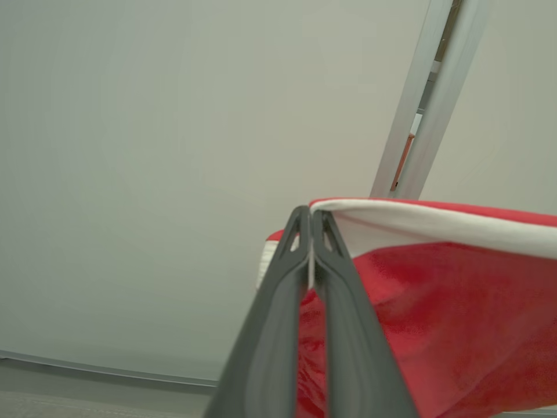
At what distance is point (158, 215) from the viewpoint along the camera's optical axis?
48.0 cm

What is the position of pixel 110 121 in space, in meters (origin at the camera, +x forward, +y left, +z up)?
(0.427, 0.244, 0.129)

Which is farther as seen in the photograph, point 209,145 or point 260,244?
point 260,244

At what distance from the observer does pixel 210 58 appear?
0.381 metres

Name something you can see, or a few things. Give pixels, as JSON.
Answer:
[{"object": "red garment", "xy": [482, 325]}]

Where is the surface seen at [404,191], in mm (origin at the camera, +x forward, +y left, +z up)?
(428, -196, 27)

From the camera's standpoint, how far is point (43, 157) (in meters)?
0.458

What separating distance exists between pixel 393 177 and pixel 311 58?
20.7 centimetres

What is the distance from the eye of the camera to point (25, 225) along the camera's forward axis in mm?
511

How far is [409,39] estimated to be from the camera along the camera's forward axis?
1.140ft

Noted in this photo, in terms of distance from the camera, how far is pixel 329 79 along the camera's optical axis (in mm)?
376

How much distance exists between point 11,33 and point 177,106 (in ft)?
0.806

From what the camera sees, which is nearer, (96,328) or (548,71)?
(548,71)

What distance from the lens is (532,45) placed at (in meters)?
0.332

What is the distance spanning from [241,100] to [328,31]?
0.484 feet

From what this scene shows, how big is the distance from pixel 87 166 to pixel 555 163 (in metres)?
0.720

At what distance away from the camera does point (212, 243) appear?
49.2 centimetres

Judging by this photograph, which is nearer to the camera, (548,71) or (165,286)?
(548,71)
